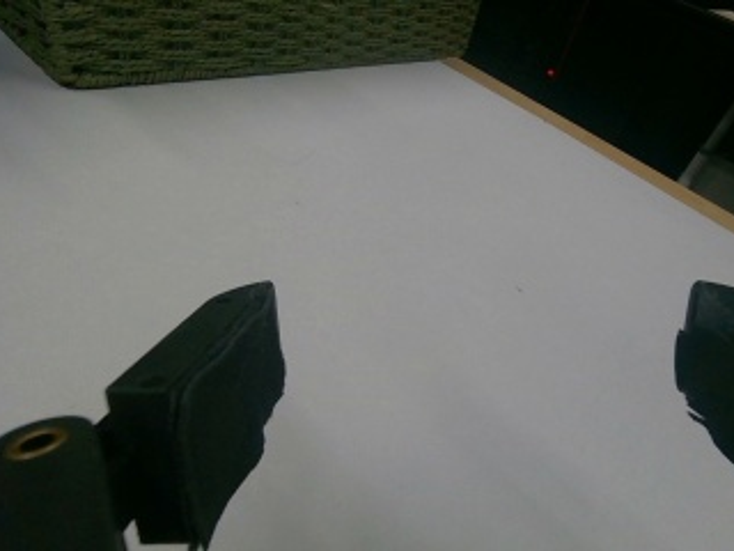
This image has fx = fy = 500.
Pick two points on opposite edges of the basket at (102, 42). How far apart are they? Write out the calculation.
Real size ≈ 37.3 cm
Edge pixels: (17, 43), (466, 43)
Apparent size = 466 - 17 = 449 px
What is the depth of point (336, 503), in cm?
15.0
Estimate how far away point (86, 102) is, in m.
0.270
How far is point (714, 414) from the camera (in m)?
0.081
